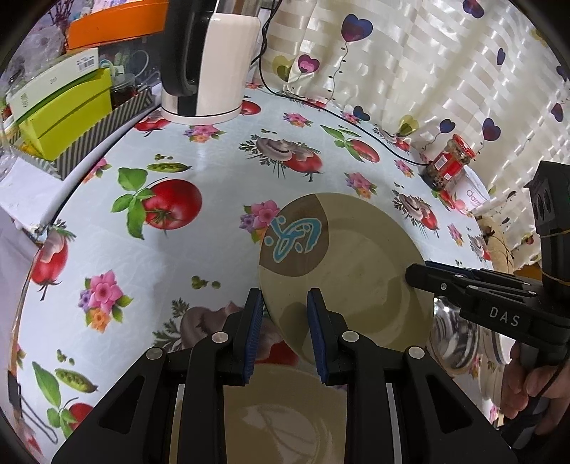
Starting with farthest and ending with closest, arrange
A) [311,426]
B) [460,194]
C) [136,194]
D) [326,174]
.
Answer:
1. [460,194]
2. [326,174]
3. [136,194]
4. [311,426]

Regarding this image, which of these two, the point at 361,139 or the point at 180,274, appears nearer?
the point at 180,274

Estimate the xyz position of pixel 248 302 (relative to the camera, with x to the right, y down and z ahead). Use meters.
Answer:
(-0.018, 0.031, 0.105)

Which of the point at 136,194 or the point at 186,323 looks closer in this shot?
the point at 186,323

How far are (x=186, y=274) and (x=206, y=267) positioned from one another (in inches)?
0.74

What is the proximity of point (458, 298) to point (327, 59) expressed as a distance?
0.472m

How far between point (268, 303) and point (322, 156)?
26.9 centimetres

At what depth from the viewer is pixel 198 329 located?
0.156 metres

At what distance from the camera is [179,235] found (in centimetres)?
19.2

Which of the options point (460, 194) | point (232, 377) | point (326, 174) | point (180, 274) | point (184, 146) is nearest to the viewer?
point (232, 377)

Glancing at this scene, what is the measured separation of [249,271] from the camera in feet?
0.638

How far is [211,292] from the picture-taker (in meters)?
0.175

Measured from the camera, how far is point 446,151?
338 mm

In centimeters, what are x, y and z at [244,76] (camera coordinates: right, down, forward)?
(-6.0, -24.9, 26.4)

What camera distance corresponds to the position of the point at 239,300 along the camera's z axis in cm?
17.9

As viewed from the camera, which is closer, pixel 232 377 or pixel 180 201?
pixel 232 377

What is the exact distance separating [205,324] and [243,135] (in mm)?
258

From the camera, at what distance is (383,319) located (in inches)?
5.83

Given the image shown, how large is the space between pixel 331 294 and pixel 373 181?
25.0cm

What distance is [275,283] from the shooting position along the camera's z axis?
5.07 inches

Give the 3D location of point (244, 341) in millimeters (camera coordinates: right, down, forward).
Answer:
(-15, 38, 76)

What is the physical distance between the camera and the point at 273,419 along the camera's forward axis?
120 millimetres

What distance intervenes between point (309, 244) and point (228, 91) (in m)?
0.262
